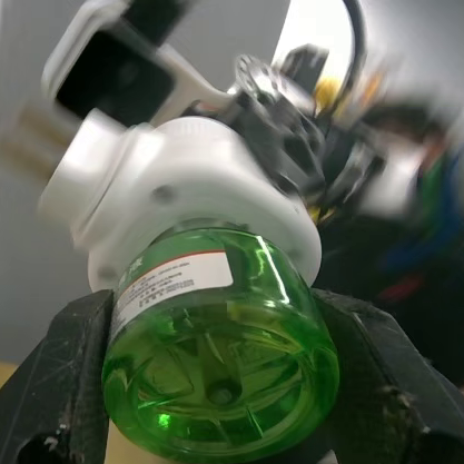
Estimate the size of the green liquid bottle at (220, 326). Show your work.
Physical size ≈ 4.6 cm
Endpoints: (220, 228), (220, 463)
Apparent size = 463 - 228 = 235 px
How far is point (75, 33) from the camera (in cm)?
16.9
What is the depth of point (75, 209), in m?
0.107
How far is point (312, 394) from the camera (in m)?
0.077
